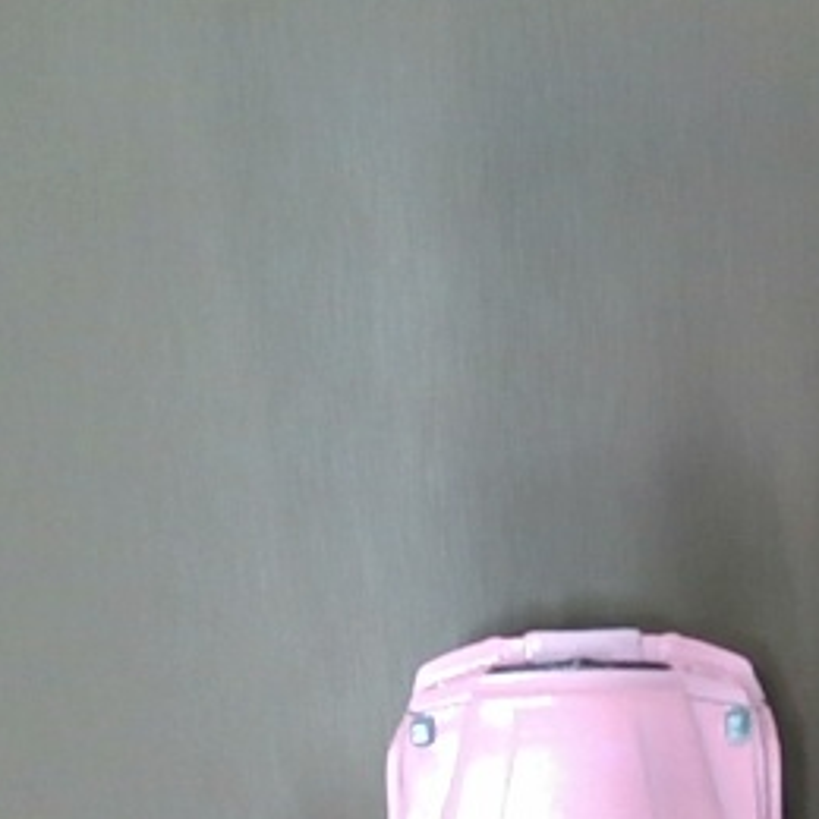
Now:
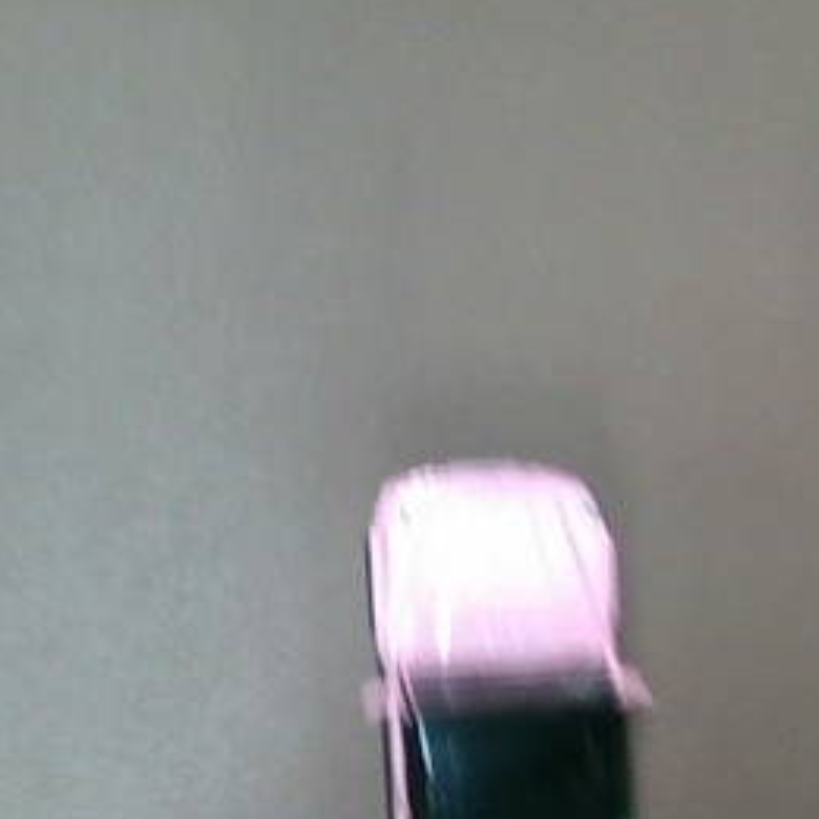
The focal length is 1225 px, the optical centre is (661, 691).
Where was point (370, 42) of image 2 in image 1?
out of view
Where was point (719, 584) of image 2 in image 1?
out of view
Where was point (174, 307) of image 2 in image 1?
[39, 266]
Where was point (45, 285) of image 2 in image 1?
out of view
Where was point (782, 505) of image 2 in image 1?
out of view
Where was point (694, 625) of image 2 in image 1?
out of view
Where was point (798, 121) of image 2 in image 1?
out of view
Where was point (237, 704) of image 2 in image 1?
out of view
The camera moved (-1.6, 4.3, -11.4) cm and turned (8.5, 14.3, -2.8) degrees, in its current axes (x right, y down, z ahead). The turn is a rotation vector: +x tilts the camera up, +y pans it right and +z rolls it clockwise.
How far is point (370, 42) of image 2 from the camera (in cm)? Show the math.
Same point in image 1: out of view, so can't triangulate
Estimated depth ≈ 27.0 cm
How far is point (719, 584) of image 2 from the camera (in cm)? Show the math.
Same point in image 1: out of view, so can't triangulate
Estimated depth ≈ 28.6 cm
